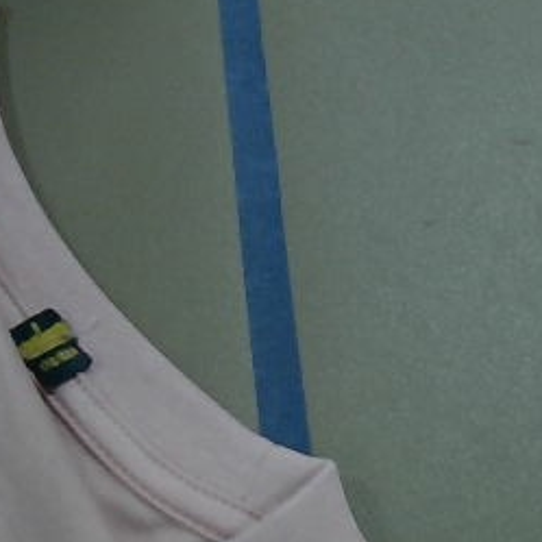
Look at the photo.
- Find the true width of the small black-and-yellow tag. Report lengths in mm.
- roughly 12mm
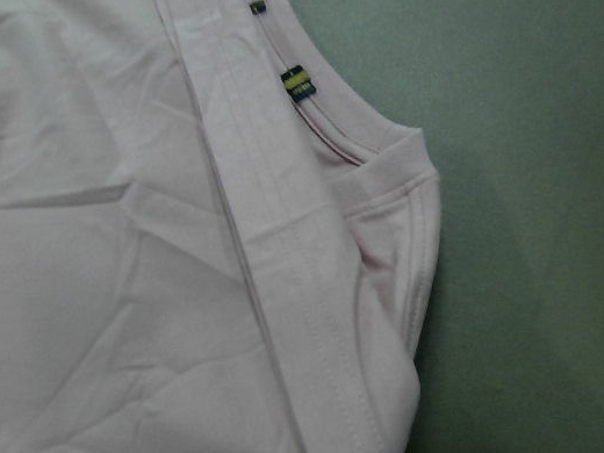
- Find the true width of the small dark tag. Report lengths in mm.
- roughly 13mm
